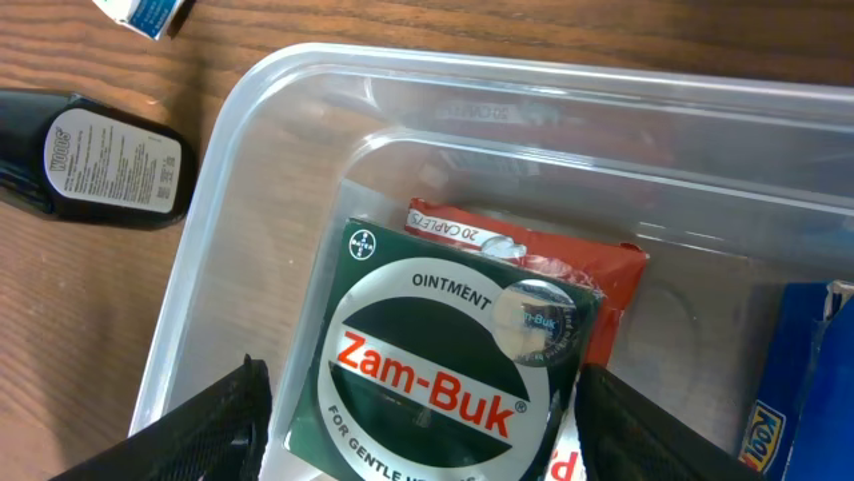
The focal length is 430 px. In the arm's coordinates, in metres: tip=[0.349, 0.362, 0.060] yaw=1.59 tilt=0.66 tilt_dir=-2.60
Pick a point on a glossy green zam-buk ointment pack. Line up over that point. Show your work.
Glossy green zam-buk ointment pack: at (441, 374)
Going straight down, the gripper lands at: (425, 395)
Gap right in the picture ≈ 0.004 m
Gap up in the picture ≈ 0.005 m
Picture right, in the arm's axes = (cos(yaw), sin(yaw)) = (cos(1.59), sin(1.59)) = (-0.019, 1.000)
Picture up, in the arm's axes = (-sin(yaw), cos(yaw)) = (-1.000, -0.019)
Move = gap right × picture right + gap up × picture up = 0.004 × (-0.019, 1.000) + 0.005 × (-1.000, -0.019) = (-0.005, 0.004) m
New position = tip + move = (0.349, 0.362) + (-0.005, 0.004) = (0.344, 0.366) m
Distance to move = √((-0.005)² + 0.004²) = 0.006 m
Lined up before moving (within 0.02 m)? 0.006 < 0.02, so yes
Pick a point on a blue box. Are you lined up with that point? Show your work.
Blue box: at (801, 388)
Going straight down, the gripper lands at: (425, 395)
Gap right in the picture ≈ 0.083 m
Gap up in the picture ≈ 0.000 m
Picture right, in the arm's axes = (cos(yaw), sin(yaw)) = (cos(1.59), sin(1.59)) = (-0.019, 1.000)
Picture up, in the arm's axes = (-sin(yaw), cos(yaw)) = (-1.000, -0.019)
Move = gap right × picture right + gap up × picture up = 0.083 × (-0.019, 1.000) + 0.000 × (-1.000, -0.019) = (-0.002, 0.083) m
New position = tip + move = (0.349, 0.362) + (-0.002, 0.083) = (0.347, 0.445) m
Distance to move = √((-0.002)² + 0.083²) = 0.083 m
Lined up (within 0.02 m)? 0.083 ≥ 0.02, so no
